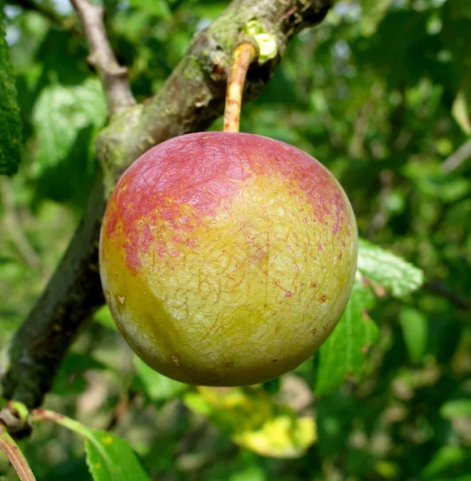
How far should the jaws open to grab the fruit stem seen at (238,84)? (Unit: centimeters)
0.3 centimeters.
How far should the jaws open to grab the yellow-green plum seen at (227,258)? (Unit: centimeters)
3.9 centimeters.
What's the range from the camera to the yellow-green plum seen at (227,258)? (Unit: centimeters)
12.3 centimeters.
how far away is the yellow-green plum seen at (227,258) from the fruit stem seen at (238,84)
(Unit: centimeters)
3.1 centimeters.
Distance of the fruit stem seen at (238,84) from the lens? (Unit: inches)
5.4 inches.
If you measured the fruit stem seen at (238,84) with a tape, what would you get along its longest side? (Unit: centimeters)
1.5 centimeters.
